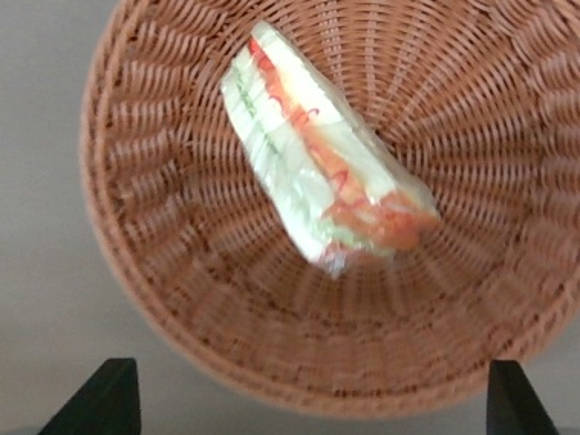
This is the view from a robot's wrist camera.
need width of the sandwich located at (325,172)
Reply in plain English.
I'd put it at 5.6 centimeters.
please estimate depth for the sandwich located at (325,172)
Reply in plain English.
Looks like 25.3 centimeters.
